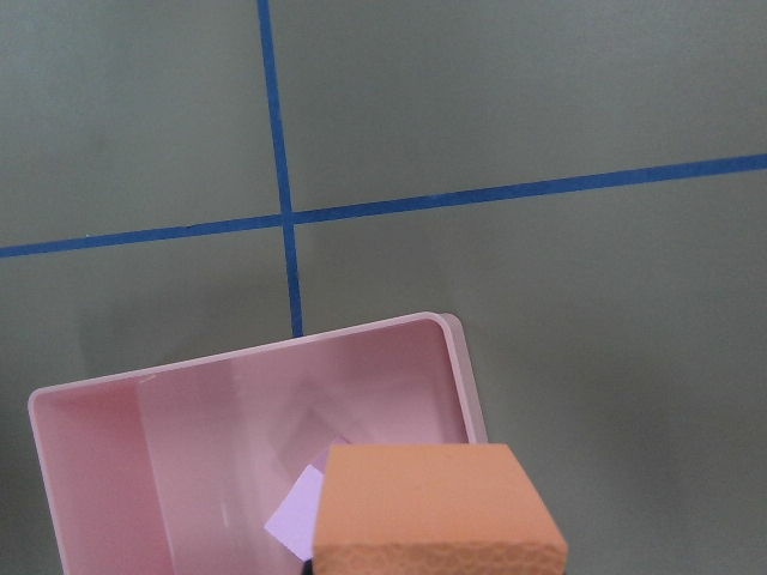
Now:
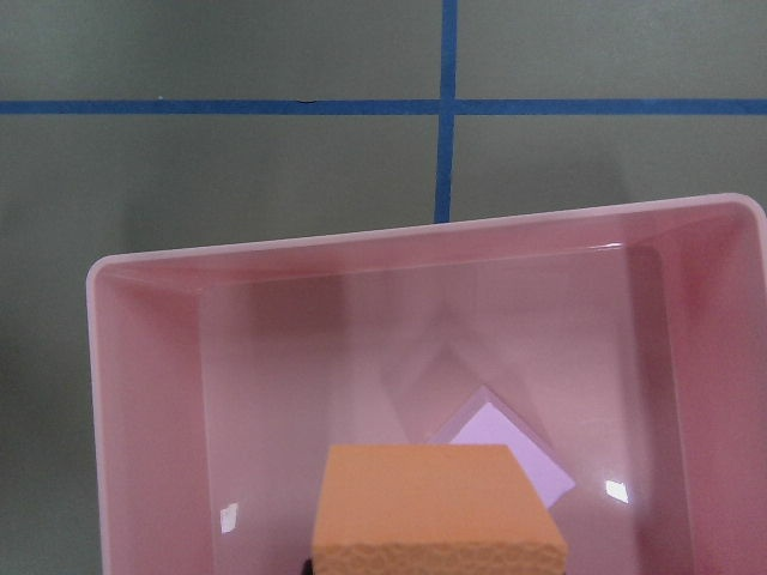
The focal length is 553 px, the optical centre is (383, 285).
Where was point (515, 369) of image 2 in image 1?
[362, 422]
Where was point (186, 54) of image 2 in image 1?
[99, 200]
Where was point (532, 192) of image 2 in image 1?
[358, 280]
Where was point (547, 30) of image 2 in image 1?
[352, 147]
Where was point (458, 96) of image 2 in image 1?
[294, 209]
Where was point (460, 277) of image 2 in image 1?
[313, 354]
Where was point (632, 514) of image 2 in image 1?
hidden
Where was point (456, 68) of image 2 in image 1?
[289, 187]
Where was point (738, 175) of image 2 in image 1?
[513, 250]
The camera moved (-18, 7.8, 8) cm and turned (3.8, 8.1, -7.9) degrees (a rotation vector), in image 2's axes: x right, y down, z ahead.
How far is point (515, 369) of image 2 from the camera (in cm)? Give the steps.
Same point in image 1: (362, 422)
Lens distortion: small
Corrected for the turn = (362, 422) rotated by (-3.8, -8.1, 7.9) degrees = (260, 455)
Parallax in x = 260 - 515 = -255 px
Pixels from centre = 260 - 383 = -123 px
Depth = (focal length × move right - pixels from centre × move ahead) / parallax = (553 × (-18) - (-123) × 8) / (-255) = (-9954 - (-984)) / (-255) = -8970 / (-255) = 35.2 cm
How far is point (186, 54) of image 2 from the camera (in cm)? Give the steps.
Same point in image 1: (99, 200)
Lens distortion: small
Corrected for the turn = (99, 200) rotated by (-3.8, -8.1, 7.9) degrees = (9, 185)
Parallax in x = 9 - 186 = -177 px
Pixels from centre = 9 - 383 = -374 px
Depth = (focal length × move right - pixels from centre × move ahead) / parallax = (553 × (-18) - (-374) × 8) / (-177) = (-9954 - (-2992)) / (-177) = -6962 / (-177) = 39.3 cm
